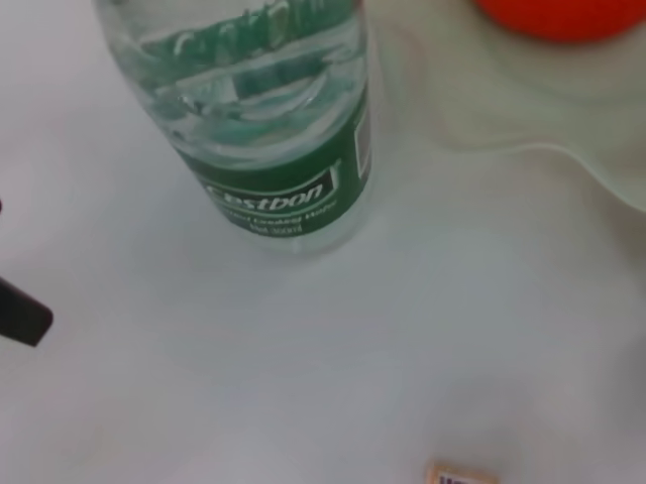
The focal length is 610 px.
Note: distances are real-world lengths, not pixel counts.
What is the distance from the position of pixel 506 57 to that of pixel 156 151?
14.7 centimetres

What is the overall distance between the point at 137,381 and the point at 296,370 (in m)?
0.057

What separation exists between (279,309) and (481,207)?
0.281 feet

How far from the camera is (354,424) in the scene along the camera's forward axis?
0.689 feet

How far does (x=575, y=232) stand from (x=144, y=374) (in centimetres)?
16.5

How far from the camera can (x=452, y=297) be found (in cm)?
22.1

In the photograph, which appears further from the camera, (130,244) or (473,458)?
(130,244)

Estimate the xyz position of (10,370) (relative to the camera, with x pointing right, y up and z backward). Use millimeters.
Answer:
(-117, -47, -226)

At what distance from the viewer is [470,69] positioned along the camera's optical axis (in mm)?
251

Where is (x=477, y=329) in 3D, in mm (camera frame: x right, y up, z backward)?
(52, -30, -217)

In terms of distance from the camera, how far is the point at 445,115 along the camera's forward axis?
24.6cm

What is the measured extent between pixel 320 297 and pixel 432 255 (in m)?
0.045

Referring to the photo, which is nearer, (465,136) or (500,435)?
(500,435)

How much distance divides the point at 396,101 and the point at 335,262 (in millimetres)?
73

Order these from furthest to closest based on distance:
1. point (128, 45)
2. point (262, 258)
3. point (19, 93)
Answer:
point (19, 93), point (262, 258), point (128, 45)

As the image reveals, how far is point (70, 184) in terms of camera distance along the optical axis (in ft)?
0.818

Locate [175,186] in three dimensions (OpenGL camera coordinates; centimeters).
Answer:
(-6.2, 2.3, -24.6)

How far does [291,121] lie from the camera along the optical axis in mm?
141

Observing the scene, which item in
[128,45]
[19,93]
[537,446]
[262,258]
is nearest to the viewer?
[128,45]

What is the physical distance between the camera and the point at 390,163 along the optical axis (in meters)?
0.241

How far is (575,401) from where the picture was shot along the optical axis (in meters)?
0.207

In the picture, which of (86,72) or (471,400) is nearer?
(471,400)

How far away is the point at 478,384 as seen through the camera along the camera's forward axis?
21.1cm
